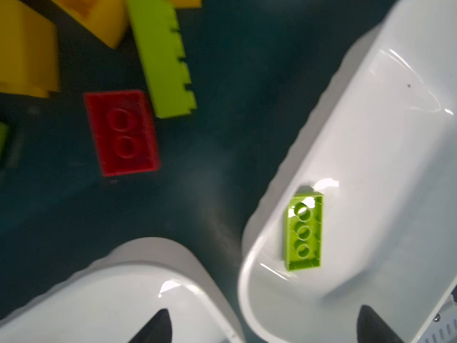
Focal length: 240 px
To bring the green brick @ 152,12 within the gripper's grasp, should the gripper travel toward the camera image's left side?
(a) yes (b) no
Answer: a
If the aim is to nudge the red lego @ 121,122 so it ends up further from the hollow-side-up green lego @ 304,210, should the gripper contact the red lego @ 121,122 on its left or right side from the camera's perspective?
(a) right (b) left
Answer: a
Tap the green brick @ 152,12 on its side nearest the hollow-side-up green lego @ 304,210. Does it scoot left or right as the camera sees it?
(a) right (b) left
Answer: b
